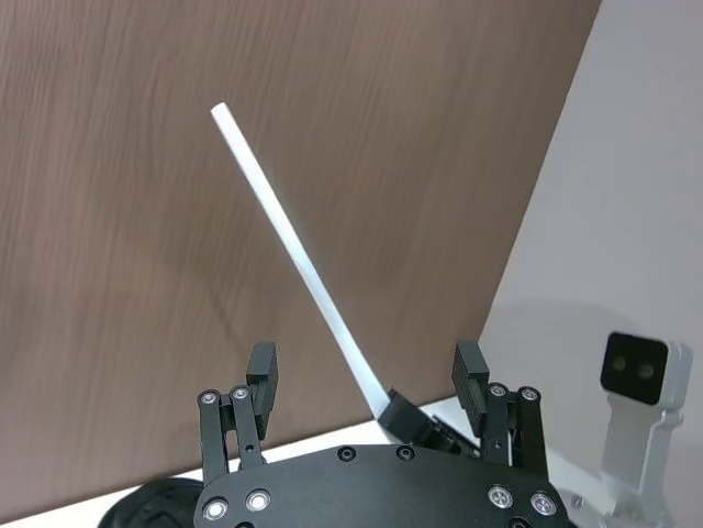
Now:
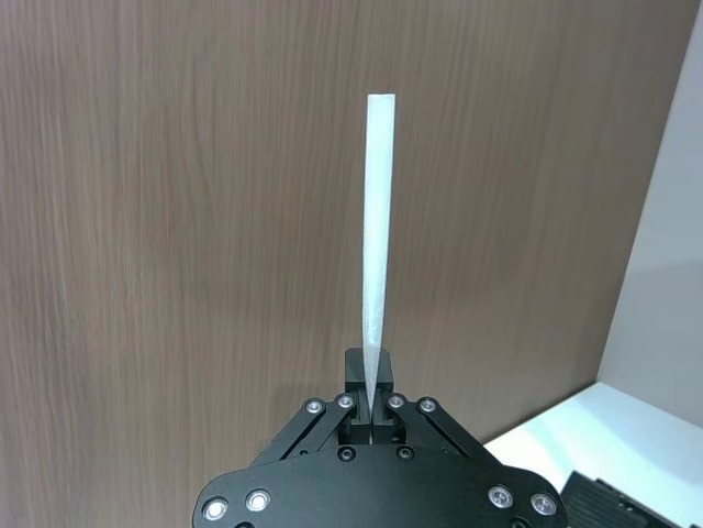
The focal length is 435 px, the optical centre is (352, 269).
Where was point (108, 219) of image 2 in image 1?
[70, 163]
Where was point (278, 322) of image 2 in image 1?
[189, 274]
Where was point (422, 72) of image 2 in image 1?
[333, 107]
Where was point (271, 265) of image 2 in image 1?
[191, 227]
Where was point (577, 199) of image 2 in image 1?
[453, 231]
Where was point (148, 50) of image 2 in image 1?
[126, 49]
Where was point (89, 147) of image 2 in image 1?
[67, 108]
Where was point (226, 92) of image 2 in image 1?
[179, 91]
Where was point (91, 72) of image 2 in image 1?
[80, 55]
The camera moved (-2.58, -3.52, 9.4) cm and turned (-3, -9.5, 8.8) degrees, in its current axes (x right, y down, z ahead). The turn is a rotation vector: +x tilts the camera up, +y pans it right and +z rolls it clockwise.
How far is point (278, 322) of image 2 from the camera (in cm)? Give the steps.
In image 1: (189, 274)
Lens distortion: small
Without the rotation = (189, 274) rotated by (3, 9.5, -8.8) degrees = (268, 270)
Shift in y = 270 - 322 = -52 px
Pixels from centre = 270 - 269 = 1 px
Depth = (focal length · move down - pixels from centre · move ahead) / shift = (435 · (-3.52) - 1 · 9.4) / (-52) = (-1531.2 - 9.4) / (-52) = -1540.6 / (-52) = 29.6 cm
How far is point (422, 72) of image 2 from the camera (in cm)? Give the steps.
In image 1: (333, 107)
Lens distortion: small
Without the rotation = (333, 107) rotated by (3, 9.5, -8.8) degrees = (378, 80)
Shift in x = 378 - 422 = -44 px
Pixels from centre = 378 - 352 = 26 px
Depth = (focal length · move right - pixels from centre · move ahead) / shift = (435 · (-2.58) - 26 · 9.4) / (-44) = (-1122.3 - 244.4) / (-44) = -1366.7 / (-44) = 31.1 cm
